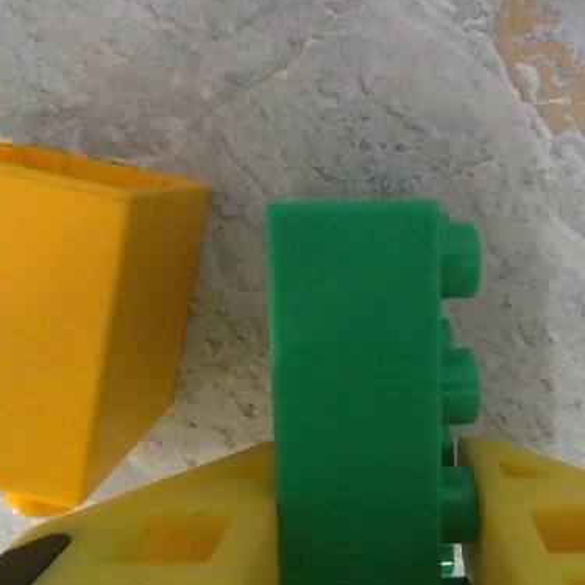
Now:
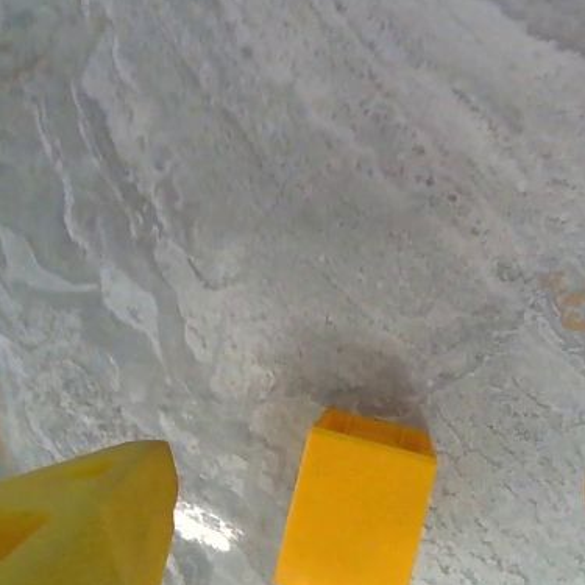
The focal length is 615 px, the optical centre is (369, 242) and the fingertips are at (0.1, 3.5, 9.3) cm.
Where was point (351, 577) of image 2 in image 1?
out of view
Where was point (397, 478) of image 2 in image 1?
[37, 229]
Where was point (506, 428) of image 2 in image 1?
[347, 170]
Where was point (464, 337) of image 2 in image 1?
[267, 5]
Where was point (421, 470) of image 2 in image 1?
[95, 211]
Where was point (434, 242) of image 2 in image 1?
out of view
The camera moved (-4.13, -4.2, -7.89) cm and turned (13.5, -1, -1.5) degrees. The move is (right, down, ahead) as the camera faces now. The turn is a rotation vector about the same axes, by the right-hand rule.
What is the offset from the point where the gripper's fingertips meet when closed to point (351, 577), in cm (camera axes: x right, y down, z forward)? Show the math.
In image 1: out of view, so can't triangulate
Depth by eye ≈ 14.3 cm
Right of the camera = (x - centre x) · depth / focal length = (351 - 369) · 14.3 / 615 = -0.4 cm
Down from the camera = (y - centre y) · depth / focal length = (577 - 242) · 14.3 / 615 = 7.8 cm
Offset = (right, down, depth) - fingertips = (-0.4, 7.8, 14.3) - (0.1, 3.5, 9.3) = (-0.5, 4.3, 5.0) cm
Would the fingertips close on that exact spot? no
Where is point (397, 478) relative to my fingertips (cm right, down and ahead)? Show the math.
In image 1: (37, 229)
Lens distortion: small
Corrected for the turn = (37, 229) rotated by (-13.5, 1, 1.5) degrees = (42, 367)
Shift in x = 42 - 397 = -355 px
Pixels from centre = 42 - 369 = -327 px
Depth = (focal length · move right - pixels from centre · move ahead) / shift = (615 · (-4.13) - (-327) · (-7.89)) / (-355) = (-2539.95 - 2580.03) / (-355) = -5119.98 / (-355) = 14.4 cm
Right of the camera = (x - centre x) · depth / focal length = (397 - 369) · 14.4 / 615 = 0.7 cm
Down from the camera = (y - centre y) · depth / focal length = (478 - 242) · 14.4 / 615 = 5.5 cm
Offset = (right, down, depth) - fingertips = (0.7, 5.5, 14.4) - (0.1, 3.5, 9.3) = (0.6, 2.0, 5.1) cm
Would the fingertips close on that exact spot? no
